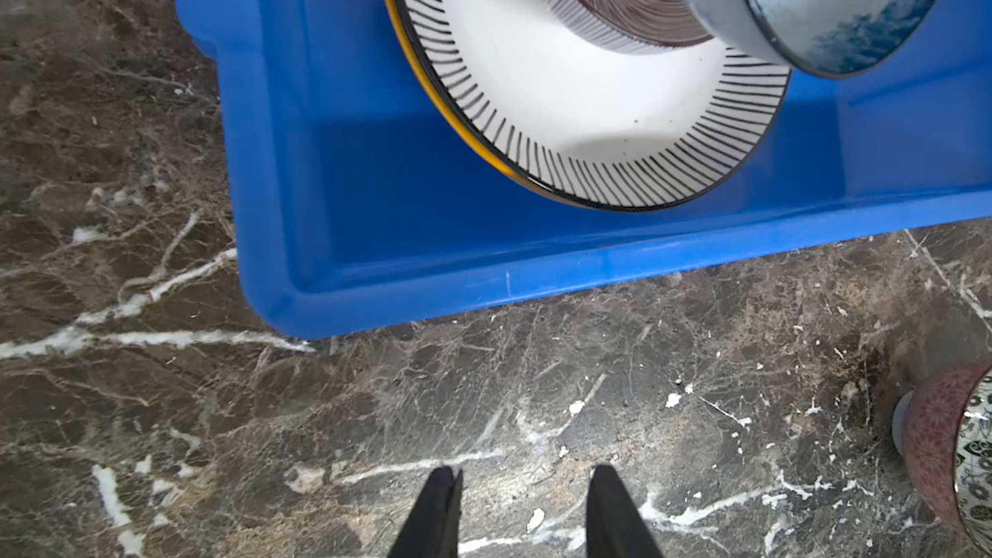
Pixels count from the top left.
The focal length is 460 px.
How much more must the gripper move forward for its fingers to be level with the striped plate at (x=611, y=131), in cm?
16.3 centimetres
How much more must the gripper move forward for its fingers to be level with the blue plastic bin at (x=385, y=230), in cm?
13.8 centimetres
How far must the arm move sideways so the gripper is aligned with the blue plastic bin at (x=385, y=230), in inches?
2.5 inches to the left
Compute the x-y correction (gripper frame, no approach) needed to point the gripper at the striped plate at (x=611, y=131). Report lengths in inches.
1.9 inches to the right, 1.1 inches up
